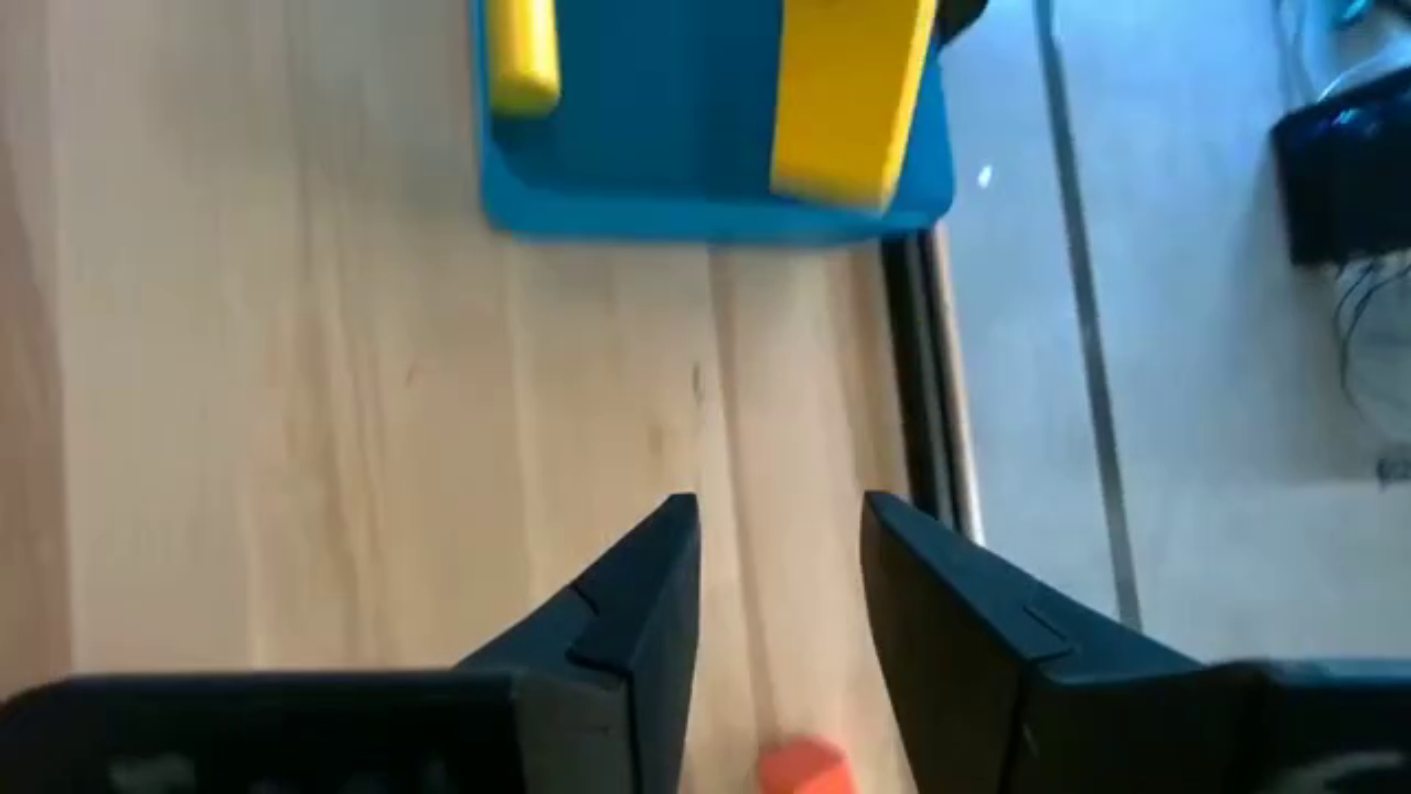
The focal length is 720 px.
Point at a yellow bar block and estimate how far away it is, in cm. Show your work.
Pixel: (536, 100)
Opposite edges: (488, 59), (556, 56)
Apparent span = sqrt((556 - 488)^2 + (59 - 56)^2) = 68 px
Physical span ≈ 2.5 cm
Distance = focal length * physical span / apparent span = 720 * 2.5 / 68 = 26.5 cm
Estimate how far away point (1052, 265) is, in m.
1.707
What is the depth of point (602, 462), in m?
0.287
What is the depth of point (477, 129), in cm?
27.9
